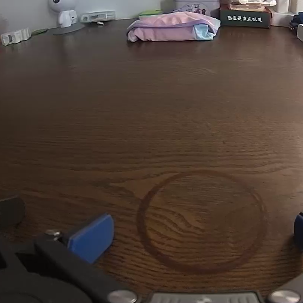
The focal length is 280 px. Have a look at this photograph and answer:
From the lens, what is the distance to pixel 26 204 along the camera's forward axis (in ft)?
0.619

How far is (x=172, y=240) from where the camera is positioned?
15.3 cm

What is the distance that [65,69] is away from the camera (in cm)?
39.8

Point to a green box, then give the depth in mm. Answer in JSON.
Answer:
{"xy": [245, 17], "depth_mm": 498}

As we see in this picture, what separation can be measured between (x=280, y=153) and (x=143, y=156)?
0.349 feet

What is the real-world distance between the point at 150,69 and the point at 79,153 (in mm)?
175

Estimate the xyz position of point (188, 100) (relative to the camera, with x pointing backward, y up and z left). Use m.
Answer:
(-0.277, 0.051, -0.037)

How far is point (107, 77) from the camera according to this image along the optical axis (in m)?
0.352

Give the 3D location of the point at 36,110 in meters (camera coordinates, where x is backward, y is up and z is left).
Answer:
(-0.306, 0.047, 0.137)

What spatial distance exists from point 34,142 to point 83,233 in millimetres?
171

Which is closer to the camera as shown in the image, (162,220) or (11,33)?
(162,220)

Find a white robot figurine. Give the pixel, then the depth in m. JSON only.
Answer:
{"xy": [64, 5], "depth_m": 0.589}

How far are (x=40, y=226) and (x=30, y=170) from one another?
0.212 feet

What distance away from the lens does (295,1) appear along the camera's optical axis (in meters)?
0.481

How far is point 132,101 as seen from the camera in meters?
0.288

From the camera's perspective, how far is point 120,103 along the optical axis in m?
0.289

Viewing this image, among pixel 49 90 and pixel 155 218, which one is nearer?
pixel 155 218

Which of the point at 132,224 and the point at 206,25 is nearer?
the point at 132,224

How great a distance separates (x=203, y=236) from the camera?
0.498 feet
